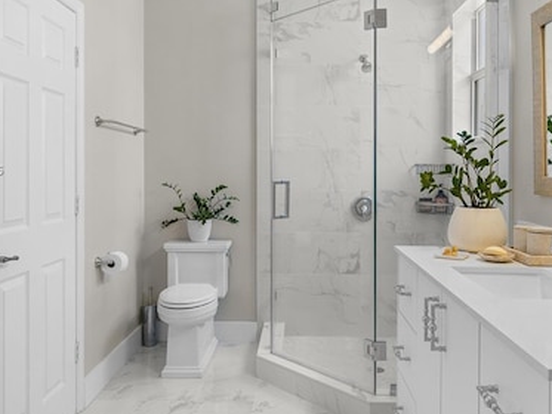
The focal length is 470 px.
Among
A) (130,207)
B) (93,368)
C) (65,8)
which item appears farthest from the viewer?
(130,207)

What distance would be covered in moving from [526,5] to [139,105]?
2403 mm

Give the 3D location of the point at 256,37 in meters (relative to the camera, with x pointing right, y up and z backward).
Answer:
(-0.13, 1.18, -3.20)

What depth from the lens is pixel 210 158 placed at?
3317mm

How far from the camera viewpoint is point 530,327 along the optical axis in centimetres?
90

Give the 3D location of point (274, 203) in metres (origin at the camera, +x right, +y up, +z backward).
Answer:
(-0.01, 0.03, -2.88)

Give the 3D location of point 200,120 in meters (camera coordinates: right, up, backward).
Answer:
(-0.53, 0.62, -3.30)

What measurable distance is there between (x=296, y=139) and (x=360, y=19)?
75 cm

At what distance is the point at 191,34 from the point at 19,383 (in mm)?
2361

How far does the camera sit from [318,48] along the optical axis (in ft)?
8.61

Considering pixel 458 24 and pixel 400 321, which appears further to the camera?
pixel 458 24

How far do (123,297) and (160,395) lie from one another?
0.69m

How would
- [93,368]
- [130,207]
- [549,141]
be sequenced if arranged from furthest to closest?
[130,207]
[93,368]
[549,141]

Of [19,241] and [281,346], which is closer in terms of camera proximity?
[19,241]

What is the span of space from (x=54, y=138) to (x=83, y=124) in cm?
28

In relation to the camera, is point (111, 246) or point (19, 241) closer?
point (19, 241)

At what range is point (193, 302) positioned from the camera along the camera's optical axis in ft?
8.86

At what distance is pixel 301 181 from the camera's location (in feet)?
8.97

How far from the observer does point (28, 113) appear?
190cm

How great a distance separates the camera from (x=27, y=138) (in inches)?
74.9

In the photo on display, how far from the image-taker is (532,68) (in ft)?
6.07

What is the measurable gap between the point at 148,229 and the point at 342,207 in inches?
59.1

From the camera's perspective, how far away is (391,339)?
2.37m
